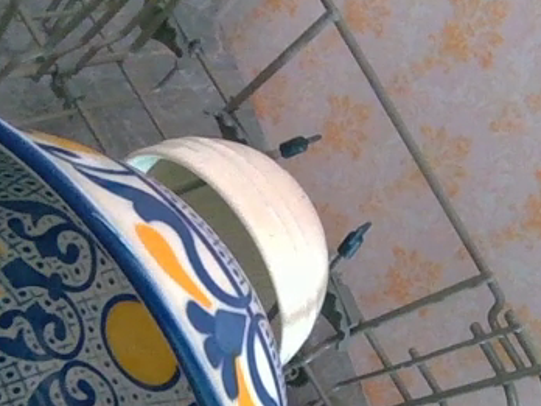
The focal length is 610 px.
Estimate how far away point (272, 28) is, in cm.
55.1
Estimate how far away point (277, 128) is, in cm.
56.1
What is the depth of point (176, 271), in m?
0.082
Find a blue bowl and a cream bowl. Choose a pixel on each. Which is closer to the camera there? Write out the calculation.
Blue bowl: at (25, 325), depth ~ 15.2 cm
Cream bowl: at (257, 232), depth ~ 22.6 cm
Compare the depths: 15.2 < 22.6
Answer: blue bowl
